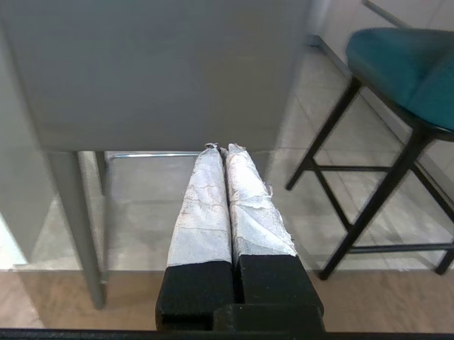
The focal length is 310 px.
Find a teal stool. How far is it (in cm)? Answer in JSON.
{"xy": [426, 69], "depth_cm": 56.2}
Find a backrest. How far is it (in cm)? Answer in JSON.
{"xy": [453, 99], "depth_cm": 53.2}
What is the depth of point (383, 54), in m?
0.667
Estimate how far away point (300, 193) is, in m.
1.157
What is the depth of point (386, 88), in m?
0.646
